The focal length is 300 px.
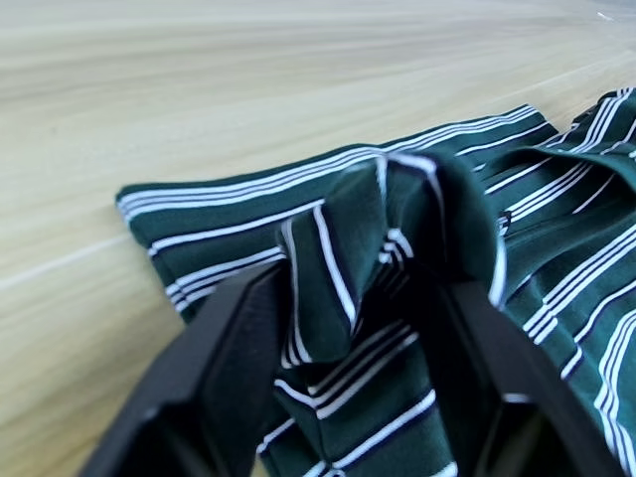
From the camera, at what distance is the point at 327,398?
0.09 meters

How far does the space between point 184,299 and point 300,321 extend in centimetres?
4.7

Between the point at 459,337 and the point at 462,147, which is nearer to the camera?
the point at 459,337

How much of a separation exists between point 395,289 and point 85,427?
0.315ft

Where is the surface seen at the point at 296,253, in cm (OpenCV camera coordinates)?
(-0.8, -0.1, 8.3)

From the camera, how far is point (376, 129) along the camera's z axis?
0.19 metres

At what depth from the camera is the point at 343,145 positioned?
0.573 feet

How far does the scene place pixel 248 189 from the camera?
0.440ft

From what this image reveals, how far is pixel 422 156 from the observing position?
0.261ft

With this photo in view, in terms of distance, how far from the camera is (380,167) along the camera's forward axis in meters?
0.08

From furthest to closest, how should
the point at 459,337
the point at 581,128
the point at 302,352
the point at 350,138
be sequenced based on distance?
the point at 581,128 > the point at 350,138 > the point at 302,352 > the point at 459,337

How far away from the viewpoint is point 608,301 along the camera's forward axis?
14.6 centimetres

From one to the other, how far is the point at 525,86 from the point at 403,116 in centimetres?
17.5

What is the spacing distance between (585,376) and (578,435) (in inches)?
4.27

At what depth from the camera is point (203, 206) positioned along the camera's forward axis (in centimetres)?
12.2

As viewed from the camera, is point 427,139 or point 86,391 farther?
point 427,139

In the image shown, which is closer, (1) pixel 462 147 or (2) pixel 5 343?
(2) pixel 5 343

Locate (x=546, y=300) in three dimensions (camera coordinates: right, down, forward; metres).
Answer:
(0.099, 0.020, 0.136)

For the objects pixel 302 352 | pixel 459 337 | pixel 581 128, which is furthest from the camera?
pixel 581 128

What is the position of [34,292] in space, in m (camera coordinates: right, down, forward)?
(-0.093, 0.012, 0.095)

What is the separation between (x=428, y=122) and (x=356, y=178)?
0.17 m

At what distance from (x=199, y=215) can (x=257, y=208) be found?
0.92 inches

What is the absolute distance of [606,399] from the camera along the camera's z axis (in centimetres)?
12.4
